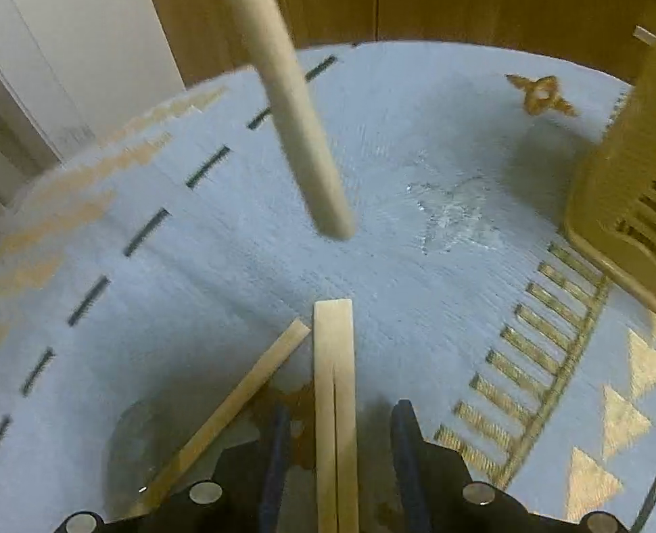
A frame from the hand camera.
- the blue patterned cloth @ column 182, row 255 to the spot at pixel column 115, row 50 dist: 56.8cm
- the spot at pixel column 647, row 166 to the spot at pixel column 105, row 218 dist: 21.5cm
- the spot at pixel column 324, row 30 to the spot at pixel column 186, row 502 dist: 47.1cm
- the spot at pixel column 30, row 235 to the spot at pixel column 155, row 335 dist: 10.7cm
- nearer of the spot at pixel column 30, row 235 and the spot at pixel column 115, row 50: the spot at pixel column 30, row 235
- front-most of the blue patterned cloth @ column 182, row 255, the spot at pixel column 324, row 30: the blue patterned cloth @ column 182, row 255
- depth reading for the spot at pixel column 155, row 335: 14.6cm
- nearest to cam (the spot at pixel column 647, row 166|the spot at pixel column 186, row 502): the spot at pixel column 186, row 502
